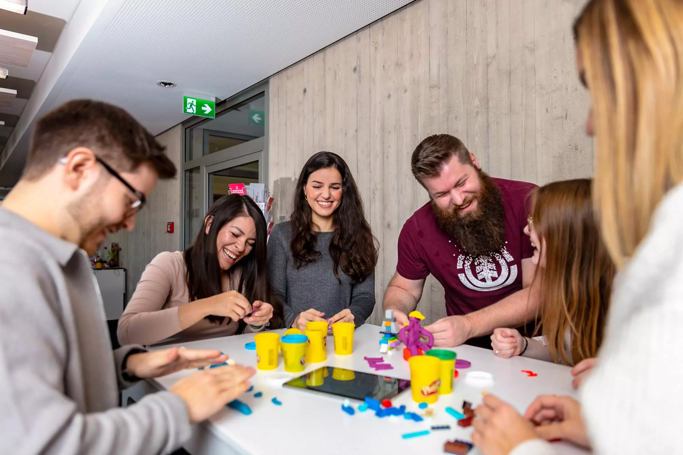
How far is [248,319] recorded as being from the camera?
67.4 inches

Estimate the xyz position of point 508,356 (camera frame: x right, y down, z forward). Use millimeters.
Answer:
(524, 405, 1390)

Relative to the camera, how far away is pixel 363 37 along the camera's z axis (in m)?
3.55

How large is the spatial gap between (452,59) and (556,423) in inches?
99.0

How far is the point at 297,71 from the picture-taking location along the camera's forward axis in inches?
166

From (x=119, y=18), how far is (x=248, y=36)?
0.94 m

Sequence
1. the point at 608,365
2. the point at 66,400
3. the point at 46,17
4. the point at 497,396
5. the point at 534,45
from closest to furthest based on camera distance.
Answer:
1. the point at 608,365
2. the point at 66,400
3. the point at 497,396
4. the point at 534,45
5. the point at 46,17

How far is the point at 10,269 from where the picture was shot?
0.70m

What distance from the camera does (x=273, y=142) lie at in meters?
4.56

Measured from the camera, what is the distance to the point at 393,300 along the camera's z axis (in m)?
2.11

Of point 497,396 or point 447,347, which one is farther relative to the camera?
point 447,347

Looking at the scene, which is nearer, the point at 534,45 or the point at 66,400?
the point at 66,400

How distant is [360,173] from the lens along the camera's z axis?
359 centimetres

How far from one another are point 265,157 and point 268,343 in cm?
367

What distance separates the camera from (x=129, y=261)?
761cm

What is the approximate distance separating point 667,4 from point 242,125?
4.93 meters

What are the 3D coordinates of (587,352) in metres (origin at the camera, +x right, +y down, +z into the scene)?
(0.73, 0.37, 1.31)

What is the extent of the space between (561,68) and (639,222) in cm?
213

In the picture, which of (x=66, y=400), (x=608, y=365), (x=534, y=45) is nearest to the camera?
(x=608, y=365)

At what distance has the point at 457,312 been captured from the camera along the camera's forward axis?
206cm

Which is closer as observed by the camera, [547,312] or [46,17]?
[547,312]

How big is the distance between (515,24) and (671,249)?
2.51 m

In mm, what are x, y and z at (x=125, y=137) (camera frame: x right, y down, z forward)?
(-443, -186, 910)
